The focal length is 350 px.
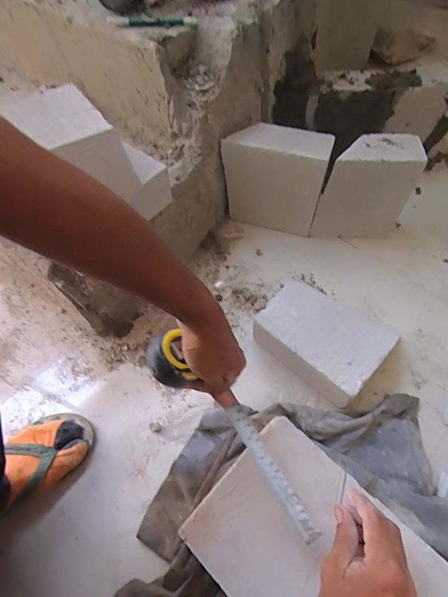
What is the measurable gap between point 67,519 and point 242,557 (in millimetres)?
266

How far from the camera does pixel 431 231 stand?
2.474ft

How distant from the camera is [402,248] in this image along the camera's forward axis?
0.732m

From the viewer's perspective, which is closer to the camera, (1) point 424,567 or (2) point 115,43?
(1) point 424,567

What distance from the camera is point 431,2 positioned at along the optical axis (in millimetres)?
1321

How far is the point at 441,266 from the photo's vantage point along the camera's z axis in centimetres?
71.0

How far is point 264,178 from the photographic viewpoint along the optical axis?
68.5cm

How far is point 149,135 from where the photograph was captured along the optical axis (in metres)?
0.708

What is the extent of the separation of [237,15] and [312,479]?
0.732 m

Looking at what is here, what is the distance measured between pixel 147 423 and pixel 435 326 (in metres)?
0.540

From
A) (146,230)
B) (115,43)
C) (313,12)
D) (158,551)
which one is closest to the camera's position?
(146,230)

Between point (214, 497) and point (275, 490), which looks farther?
point (214, 497)

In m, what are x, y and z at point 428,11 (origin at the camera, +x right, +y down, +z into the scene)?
(0.751, -1.055, 1.282)

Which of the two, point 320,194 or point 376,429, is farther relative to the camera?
point 320,194

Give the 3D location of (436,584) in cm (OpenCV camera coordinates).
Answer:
(24.1, 32.3, 39.5)

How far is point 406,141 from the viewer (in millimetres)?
604

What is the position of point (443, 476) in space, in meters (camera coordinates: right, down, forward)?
(0.321, 0.261, 0.512)

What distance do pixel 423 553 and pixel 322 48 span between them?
92.9 cm

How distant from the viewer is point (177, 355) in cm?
41.7

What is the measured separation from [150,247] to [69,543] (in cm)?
45.7

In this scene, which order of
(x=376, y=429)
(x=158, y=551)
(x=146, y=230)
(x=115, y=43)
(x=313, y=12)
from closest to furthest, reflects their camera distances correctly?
(x=146, y=230), (x=158, y=551), (x=376, y=429), (x=115, y=43), (x=313, y=12)

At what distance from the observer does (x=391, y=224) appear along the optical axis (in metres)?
0.712

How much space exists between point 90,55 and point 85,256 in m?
0.606
